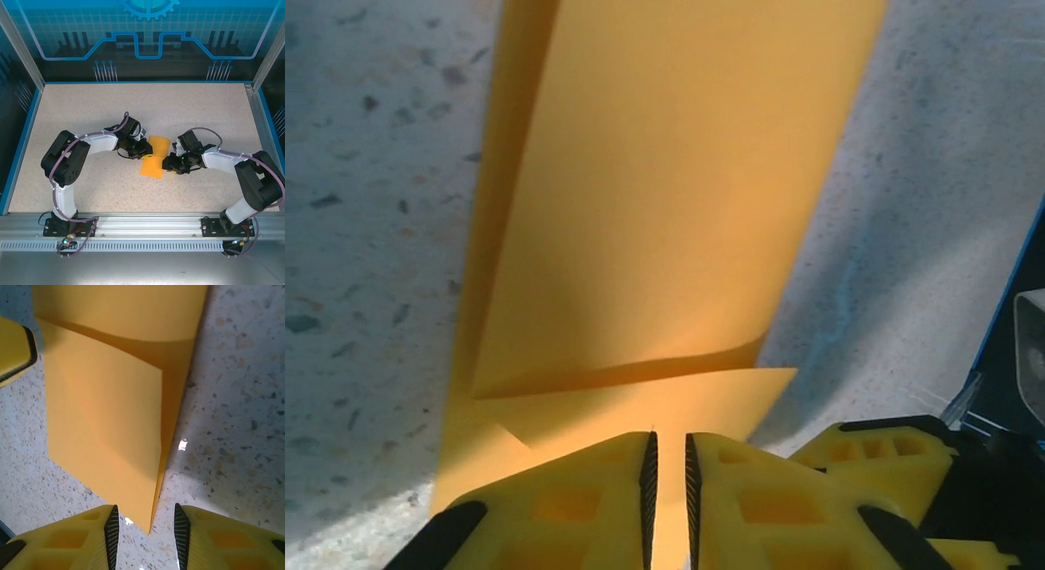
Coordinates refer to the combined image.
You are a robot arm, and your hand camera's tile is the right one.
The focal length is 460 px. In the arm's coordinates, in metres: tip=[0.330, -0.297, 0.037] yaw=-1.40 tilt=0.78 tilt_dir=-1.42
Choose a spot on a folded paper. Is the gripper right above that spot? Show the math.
Folded paper: pixel (665, 178)
Spot straight below the gripper: (595, 392)
Error right in the picture ≈ 0.022 m
Error up in the picture ≈ 0.048 m
Picture right, in the arm's axes = (cos(yaw), sin(yaw)) = (cos(-1.40), sin(-1.40)) = (0.170, -0.985)
Picture up, in the arm's axes = (-sin(yaw), cos(yaw)) = (0.985, 0.170)
Move = error right * picture right + error up * picture up = 0.022 * (0.170, -0.985) + 0.048 * (0.985, 0.170) = (0.051, -0.014) m
New position = tip + move = (0.330, -0.297) + (0.051, -0.014) = (0.381, -0.311) m
Length of the move = sqrt(0.051^2 + (-0.014)^2) = 0.053 m
Lined up (within 0.02 m)? 0.053 >= 0.02, so no
